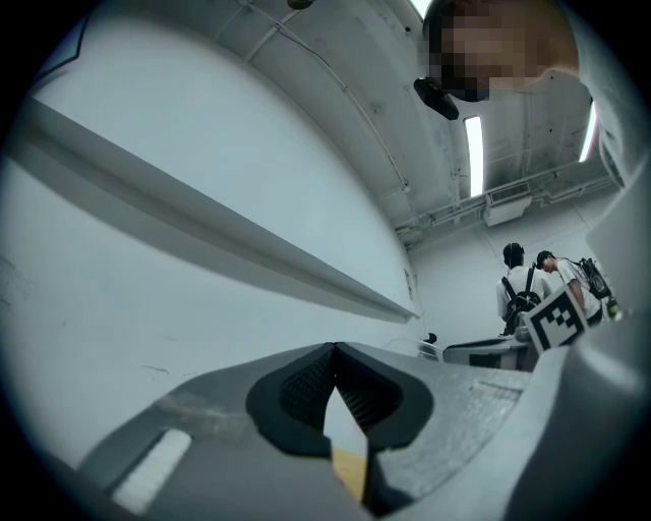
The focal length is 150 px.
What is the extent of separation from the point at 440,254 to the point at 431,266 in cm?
30.0

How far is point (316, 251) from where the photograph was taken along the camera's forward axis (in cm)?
66.6

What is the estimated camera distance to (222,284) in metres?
0.46

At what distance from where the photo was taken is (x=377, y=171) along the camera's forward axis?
5.820 ft

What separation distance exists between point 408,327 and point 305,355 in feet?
8.55

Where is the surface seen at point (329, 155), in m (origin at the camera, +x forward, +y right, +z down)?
(1.230, -0.002, -0.993)

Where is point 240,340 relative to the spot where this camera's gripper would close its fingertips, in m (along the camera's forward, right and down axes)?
(0.341, -0.311, 0.209)

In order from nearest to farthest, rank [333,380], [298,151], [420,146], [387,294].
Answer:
[333,380] < [298,151] < [387,294] < [420,146]

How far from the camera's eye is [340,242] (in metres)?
0.86

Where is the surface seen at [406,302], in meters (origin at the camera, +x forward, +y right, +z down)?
(1.786, 0.971, 0.492)

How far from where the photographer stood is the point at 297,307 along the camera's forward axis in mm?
692

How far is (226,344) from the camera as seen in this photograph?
41.0 cm

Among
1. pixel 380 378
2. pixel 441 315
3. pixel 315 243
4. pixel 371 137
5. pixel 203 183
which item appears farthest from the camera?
pixel 441 315

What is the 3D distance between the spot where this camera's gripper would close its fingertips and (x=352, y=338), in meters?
0.97

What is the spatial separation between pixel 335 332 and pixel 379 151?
194.7 centimetres

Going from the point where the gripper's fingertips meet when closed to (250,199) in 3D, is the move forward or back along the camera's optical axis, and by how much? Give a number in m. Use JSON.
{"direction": "forward", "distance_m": 0.354}

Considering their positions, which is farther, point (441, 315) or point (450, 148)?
point (441, 315)

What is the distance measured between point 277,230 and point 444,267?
3.19 meters

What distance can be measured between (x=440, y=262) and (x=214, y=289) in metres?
3.42

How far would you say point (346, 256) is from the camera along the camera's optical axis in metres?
0.87

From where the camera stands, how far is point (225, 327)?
1.402ft

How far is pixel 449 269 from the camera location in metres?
2.51

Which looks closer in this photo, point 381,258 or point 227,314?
point 227,314

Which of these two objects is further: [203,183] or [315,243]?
[315,243]

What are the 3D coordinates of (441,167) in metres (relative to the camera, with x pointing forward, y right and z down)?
(1.734, 1.655, -1.420)

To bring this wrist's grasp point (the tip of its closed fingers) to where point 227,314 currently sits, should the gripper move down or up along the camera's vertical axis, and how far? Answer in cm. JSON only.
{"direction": "down", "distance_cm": 11.8}

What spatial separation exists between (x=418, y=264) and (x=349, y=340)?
2713 mm
